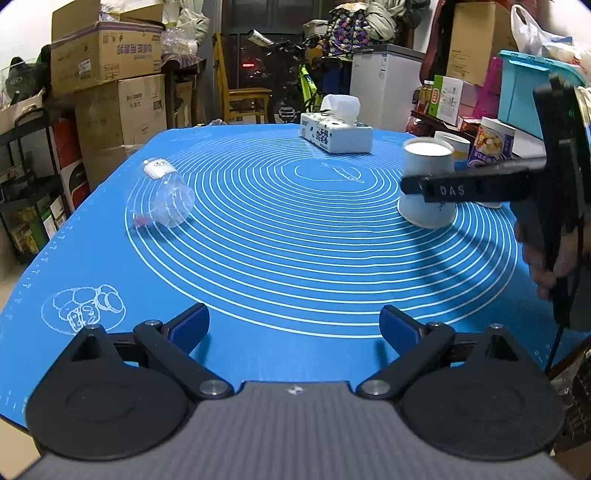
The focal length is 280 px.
Comparing how far the surface at (128, 370) and the surface at (472, 252) are from the camera, the nearer is the surface at (128, 370).
Looking at the surface at (325, 209) and the surface at (260, 91), the one further back is the surface at (260, 91).
Comparing how far the surface at (66, 200) and the surface at (246, 13) are from the camera, the farther is the surface at (246, 13).
The surface at (305, 86) appears at a camera distance of one hundred twenty-eight centimetres.
